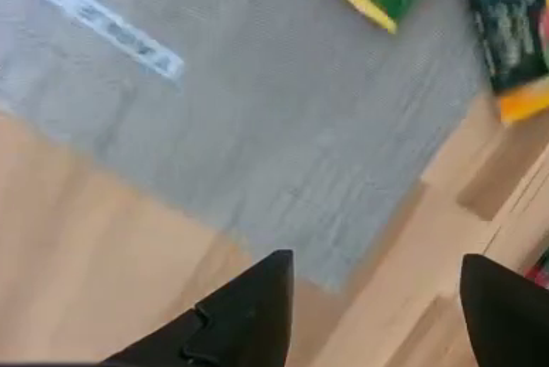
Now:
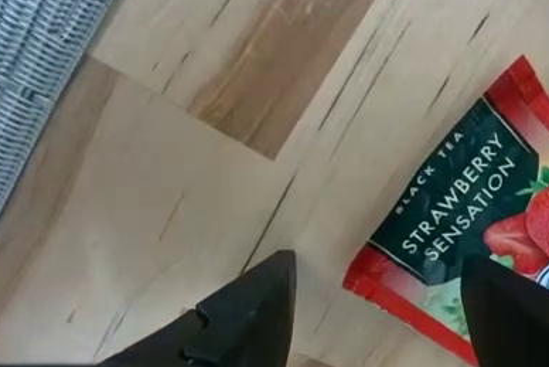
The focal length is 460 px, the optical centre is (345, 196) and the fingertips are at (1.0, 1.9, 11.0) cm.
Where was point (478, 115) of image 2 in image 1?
out of view
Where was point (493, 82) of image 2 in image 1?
out of view
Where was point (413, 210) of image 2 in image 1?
out of view
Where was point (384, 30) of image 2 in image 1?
out of view
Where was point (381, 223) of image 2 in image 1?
[540, 254]
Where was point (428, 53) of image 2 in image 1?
out of view
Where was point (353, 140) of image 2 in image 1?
[529, 212]
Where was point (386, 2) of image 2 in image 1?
out of view
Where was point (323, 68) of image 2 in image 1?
[518, 178]
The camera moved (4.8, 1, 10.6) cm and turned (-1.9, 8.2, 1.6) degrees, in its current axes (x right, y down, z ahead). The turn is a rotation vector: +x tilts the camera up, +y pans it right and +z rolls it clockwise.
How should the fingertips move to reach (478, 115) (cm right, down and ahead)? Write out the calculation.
Match in image 1: out of view, so can't triangulate
Depth ≈ 10.2 cm
Right of the camera = (x - centre x) · depth / focal length = (478 - 345) · 10.2 / 460 = 2.9 cm
Down from the camera = (y - centre y) · depth / focal length = (115 - 196) · 10.2 / 460 = -1.8 cm
From the fingertips = (right, down, depth) - fingertips = (2.9, -1.8, 10.2) - (1.0, 1.9, 11.0) = (1.9, -3.7, -0.8) cm
Between the fingers? no
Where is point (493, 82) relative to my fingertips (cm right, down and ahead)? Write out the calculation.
Match in image 1: out of view, so can't triangulate
Depth ≈ 10.2 cm
Right of the camera = (x - centre x) · depth / focal length = (493 - 345) · 10.2 / 460 = 3.3 cm
Down from the camera = (y - centre y) · depth / focal length = (82 - 196) · 10.2 / 460 = -2.5 cm
From the fingertips = (right, down, depth) - fingertips = (3.3, -2.5, 10.2) - (1.0, 1.9, 11.0) = (2.3, -4.4, -0.8) cm
Between the fingers? no
